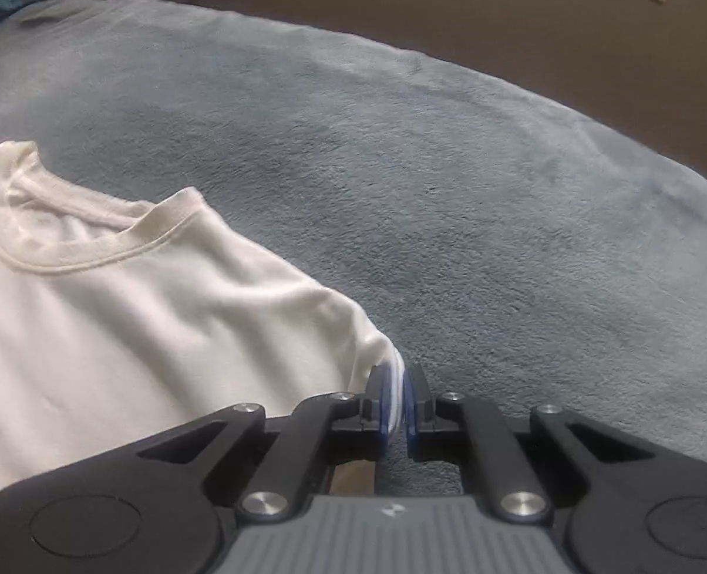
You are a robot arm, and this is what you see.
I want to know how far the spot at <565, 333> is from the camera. Around 19.4cm.
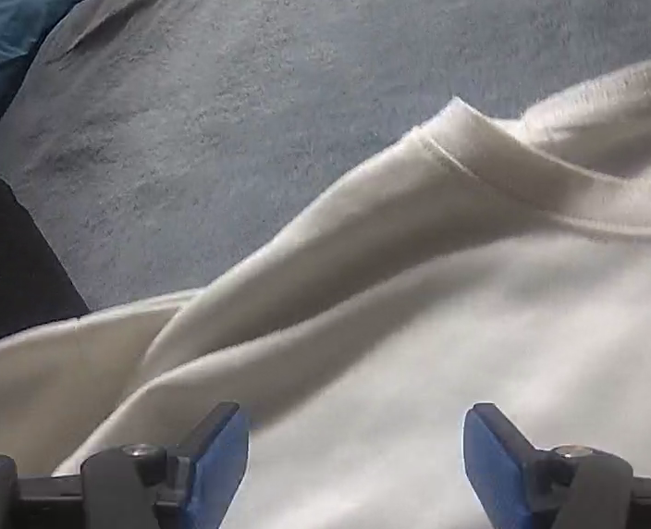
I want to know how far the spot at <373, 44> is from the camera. Around 34.7cm.
